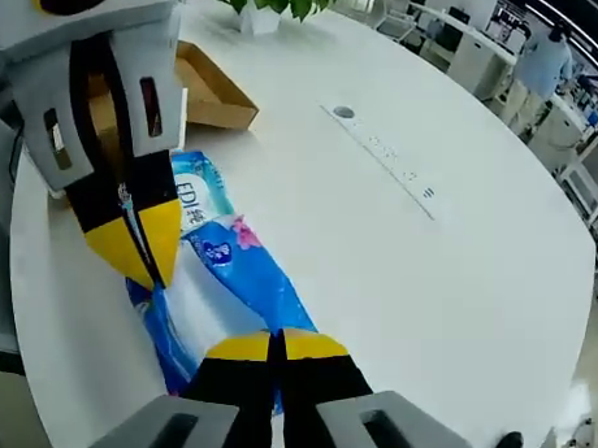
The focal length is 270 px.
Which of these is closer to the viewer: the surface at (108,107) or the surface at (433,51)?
surface at (108,107)
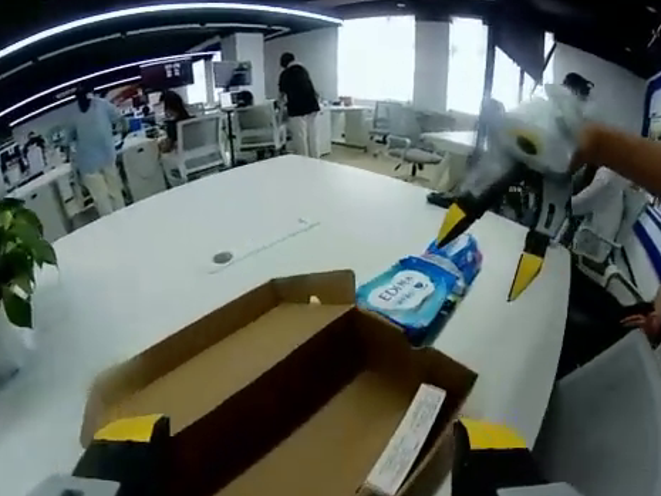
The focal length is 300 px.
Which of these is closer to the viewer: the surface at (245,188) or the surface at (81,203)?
surface at (245,188)
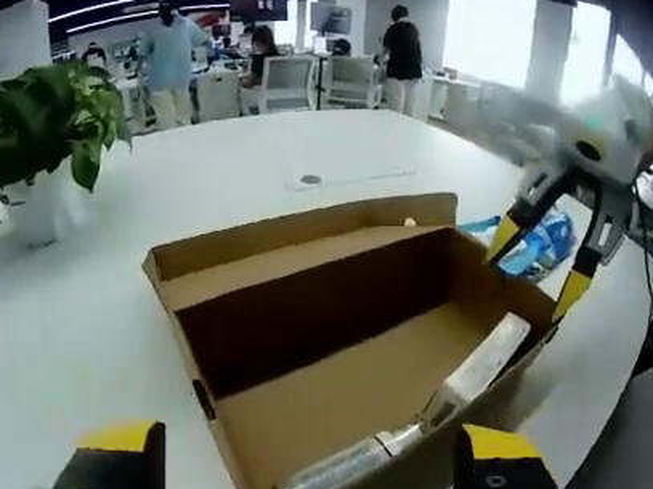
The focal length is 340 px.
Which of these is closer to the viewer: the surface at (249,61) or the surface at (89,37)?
surface at (249,61)
